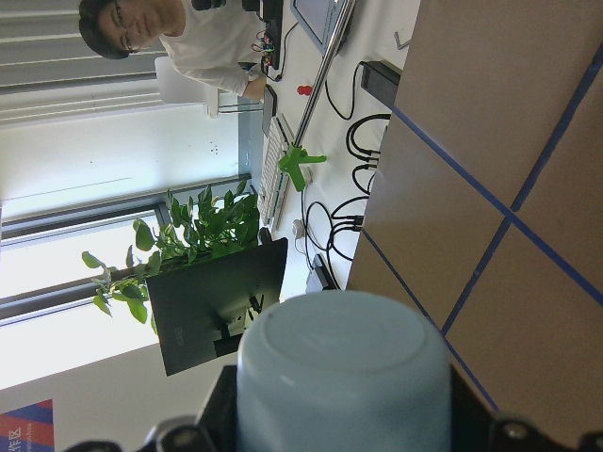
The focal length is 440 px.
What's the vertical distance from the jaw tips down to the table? approximately 33 cm
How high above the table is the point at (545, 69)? approximately 0 cm
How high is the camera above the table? approximately 38 cm
